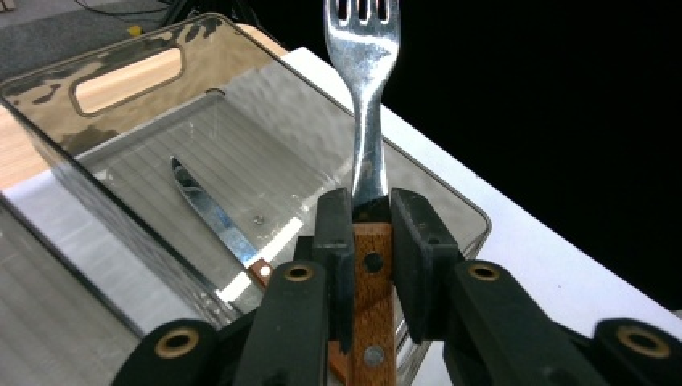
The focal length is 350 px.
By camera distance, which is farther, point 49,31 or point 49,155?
point 49,31

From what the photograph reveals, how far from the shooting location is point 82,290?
0.687ft

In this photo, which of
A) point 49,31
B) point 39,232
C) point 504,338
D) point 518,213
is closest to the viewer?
point 504,338

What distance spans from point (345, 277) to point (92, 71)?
0.238 m

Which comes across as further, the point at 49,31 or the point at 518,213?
the point at 49,31

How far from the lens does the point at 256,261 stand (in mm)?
239

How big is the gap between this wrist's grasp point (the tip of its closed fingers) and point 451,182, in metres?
0.263

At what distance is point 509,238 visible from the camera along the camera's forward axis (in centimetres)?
33.4

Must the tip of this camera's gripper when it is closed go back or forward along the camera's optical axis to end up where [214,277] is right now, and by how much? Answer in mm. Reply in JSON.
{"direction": "forward", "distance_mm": 121}

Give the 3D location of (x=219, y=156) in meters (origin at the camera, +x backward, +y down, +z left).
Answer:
(-0.289, -0.030, 0.101)

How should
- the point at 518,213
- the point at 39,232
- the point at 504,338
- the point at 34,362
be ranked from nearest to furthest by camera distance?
the point at 504,338
the point at 34,362
the point at 39,232
the point at 518,213

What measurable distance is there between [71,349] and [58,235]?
0.243 feet

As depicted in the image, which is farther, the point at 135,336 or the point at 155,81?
the point at 155,81

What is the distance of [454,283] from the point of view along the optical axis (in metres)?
0.068

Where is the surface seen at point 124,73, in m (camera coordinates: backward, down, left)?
(-0.241, -0.084, 0.150)

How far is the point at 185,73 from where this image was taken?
11.35 inches

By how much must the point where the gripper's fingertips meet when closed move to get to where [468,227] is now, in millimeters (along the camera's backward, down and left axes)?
(-125, 16, -78)

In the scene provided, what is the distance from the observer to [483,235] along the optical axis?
22.7 cm

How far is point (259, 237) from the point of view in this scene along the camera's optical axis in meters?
0.259

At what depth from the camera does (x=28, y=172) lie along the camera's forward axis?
238mm

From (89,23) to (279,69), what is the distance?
58.27 inches

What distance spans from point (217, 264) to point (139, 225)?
0.271ft

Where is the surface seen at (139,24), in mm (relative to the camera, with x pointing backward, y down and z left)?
(-1386, -675, 808)

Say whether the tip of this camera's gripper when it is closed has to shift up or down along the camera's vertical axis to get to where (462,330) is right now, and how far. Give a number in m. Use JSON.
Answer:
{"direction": "down", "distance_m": 0.019}

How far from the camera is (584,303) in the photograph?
1.040ft

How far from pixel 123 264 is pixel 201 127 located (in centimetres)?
13.0

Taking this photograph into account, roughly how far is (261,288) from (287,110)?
0.145m
